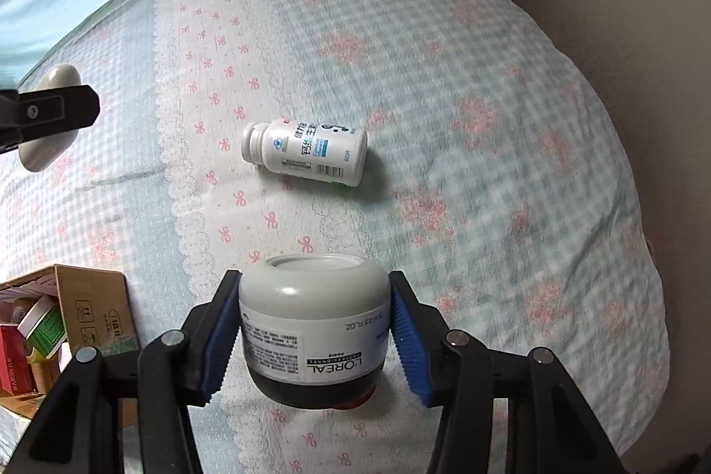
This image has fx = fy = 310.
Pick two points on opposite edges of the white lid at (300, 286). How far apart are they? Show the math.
Real span ≈ 4.8 cm
Edge pixels: (239, 286), (389, 286)
Apparent span = 389 − 239 = 150 px
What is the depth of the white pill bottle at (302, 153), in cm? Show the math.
Real span ≈ 4.5 cm
Edge pixels: (299, 176), (308, 122)
Apparent span = √((308 − 299)² + (176 − 122)²) = 55 px
Depth = focal length × real span ÷ apparent span = 310 × 4.5 ÷ 55 = 25.4 cm
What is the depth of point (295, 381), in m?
0.083
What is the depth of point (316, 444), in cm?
21.7
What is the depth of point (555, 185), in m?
0.230
